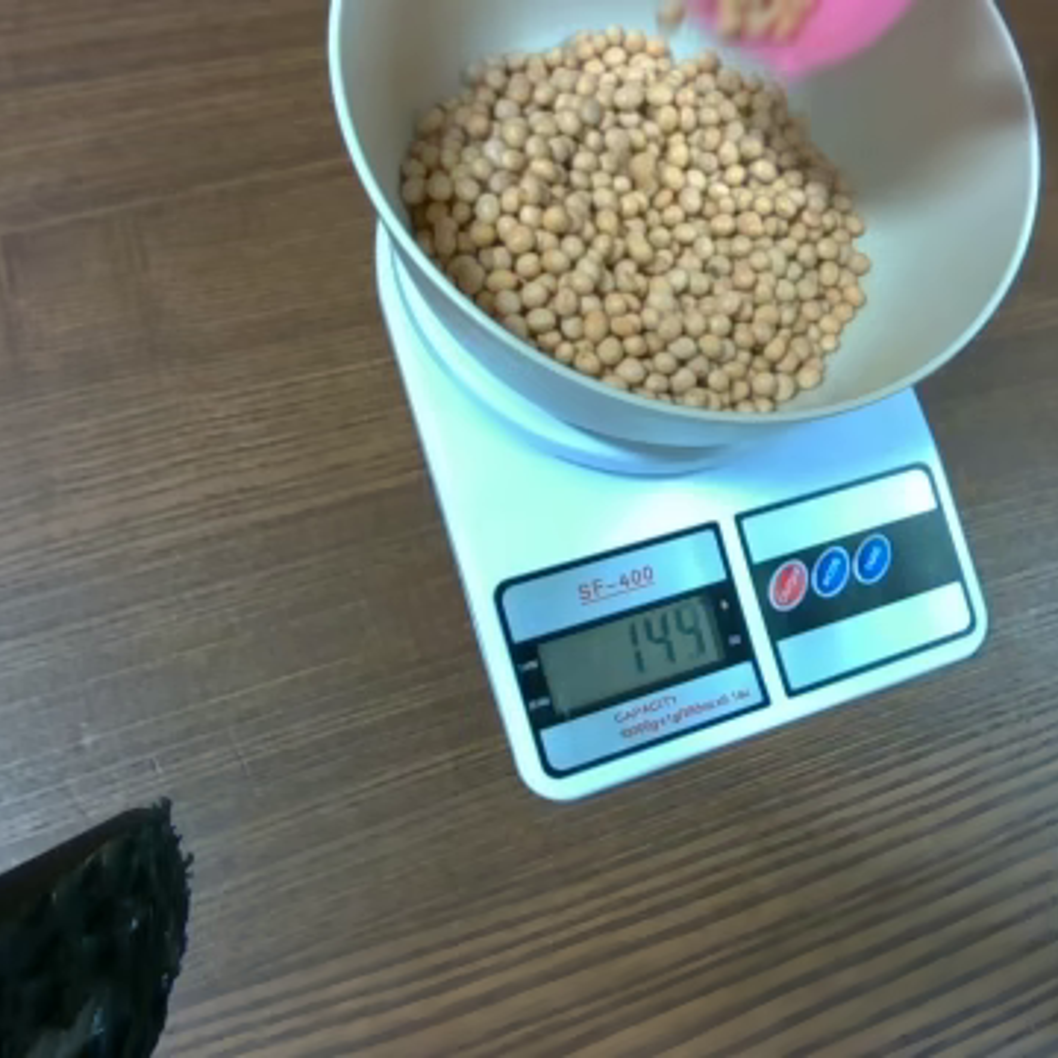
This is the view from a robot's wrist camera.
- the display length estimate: 5.1 cm
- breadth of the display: 2.0 cm
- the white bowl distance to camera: 26.3 cm
